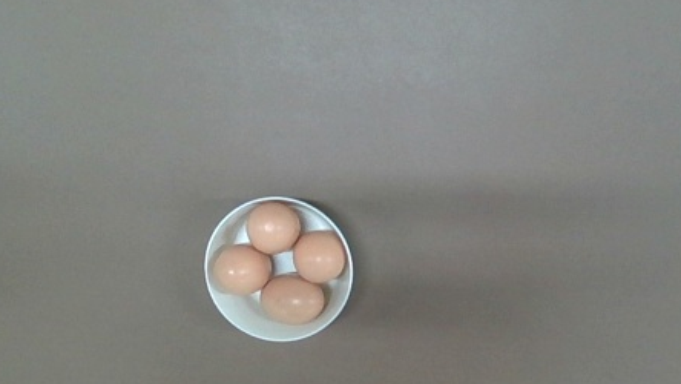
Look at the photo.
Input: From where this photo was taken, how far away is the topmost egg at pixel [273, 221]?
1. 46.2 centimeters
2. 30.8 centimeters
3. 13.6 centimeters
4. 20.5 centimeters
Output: 1
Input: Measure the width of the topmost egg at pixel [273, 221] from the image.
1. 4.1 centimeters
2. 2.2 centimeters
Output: 1
